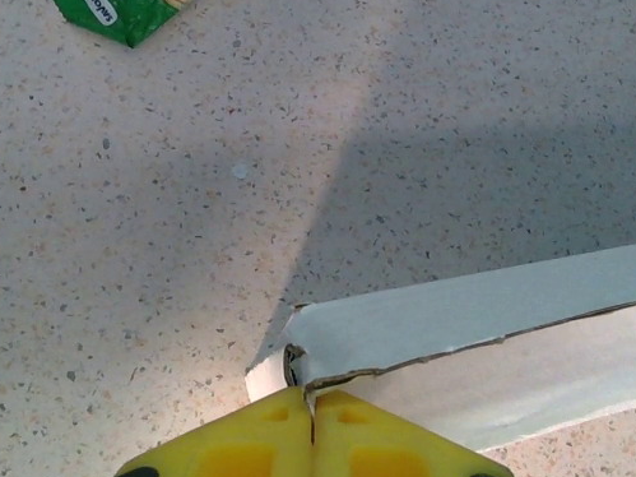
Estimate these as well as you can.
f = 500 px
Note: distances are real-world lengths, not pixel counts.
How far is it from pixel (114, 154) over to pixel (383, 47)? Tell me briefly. Just about 15.4 cm.
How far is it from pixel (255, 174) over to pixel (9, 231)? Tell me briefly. Just about 11.2 cm.
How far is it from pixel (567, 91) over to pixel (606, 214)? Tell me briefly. Just about 7.7 cm.
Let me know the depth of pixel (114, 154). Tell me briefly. About 23.0 cm from the camera.
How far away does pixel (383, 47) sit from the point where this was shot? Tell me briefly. It's 27.5 cm away.
